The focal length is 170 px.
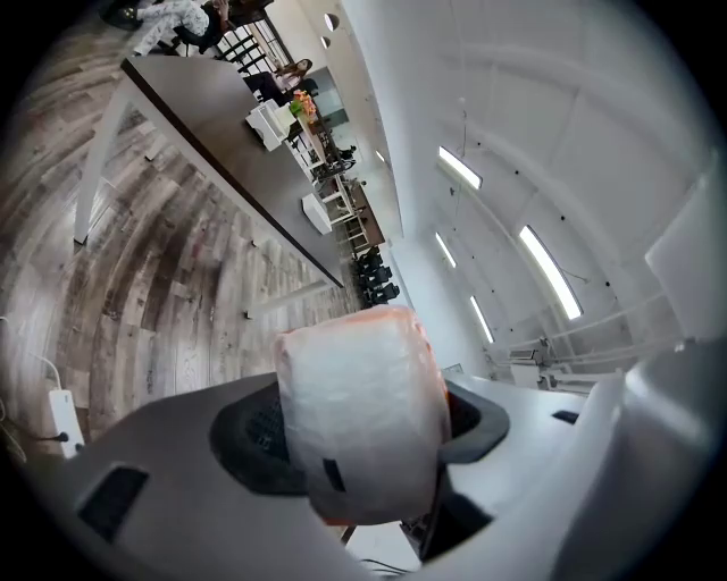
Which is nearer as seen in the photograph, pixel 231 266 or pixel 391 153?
pixel 231 266

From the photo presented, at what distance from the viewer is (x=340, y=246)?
15.872ft

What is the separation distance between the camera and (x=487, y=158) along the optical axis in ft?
7.580

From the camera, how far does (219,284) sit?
0.940 metres

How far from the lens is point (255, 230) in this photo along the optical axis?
57.59 inches

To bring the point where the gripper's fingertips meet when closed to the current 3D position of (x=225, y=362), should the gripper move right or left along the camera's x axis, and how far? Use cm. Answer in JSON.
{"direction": "left", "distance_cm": 80.6}

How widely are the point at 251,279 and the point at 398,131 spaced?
419.4 centimetres

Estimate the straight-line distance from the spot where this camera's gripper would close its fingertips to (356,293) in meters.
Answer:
4.569

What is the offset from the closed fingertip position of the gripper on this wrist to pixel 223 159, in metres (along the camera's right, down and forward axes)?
(-0.362, -0.379, 0.191)

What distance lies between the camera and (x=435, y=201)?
16.397ft

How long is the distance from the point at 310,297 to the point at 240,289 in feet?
3.504

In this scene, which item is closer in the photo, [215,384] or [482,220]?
[215,384]

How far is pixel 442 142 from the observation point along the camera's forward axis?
3.235 m

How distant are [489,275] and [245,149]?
4785 millimetres

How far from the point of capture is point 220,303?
907 mm

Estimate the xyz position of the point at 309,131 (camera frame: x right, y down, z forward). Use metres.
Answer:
(-0.814, -2.391, 2.019)

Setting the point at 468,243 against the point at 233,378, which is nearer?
the point at 233,378

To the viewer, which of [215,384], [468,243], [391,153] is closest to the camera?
[215,384]

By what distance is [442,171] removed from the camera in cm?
386.8

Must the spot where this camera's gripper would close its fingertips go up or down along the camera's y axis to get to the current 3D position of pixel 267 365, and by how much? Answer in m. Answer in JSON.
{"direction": "down", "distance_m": 0.522}

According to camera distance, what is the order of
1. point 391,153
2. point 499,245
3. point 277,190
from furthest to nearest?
1. point 391,153
2. point 499,245
3. point 277,190

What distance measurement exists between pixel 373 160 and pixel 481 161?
5.001 metres

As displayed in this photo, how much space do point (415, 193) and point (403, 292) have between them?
3.135 meters

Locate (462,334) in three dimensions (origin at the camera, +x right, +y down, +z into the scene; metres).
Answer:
(3.030, 1.431, 4.684)

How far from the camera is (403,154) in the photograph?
357.0 centimetres

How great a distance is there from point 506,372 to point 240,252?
595.1cm

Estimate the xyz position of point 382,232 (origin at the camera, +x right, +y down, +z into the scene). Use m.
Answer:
(0.755, -2.162, 6.501)
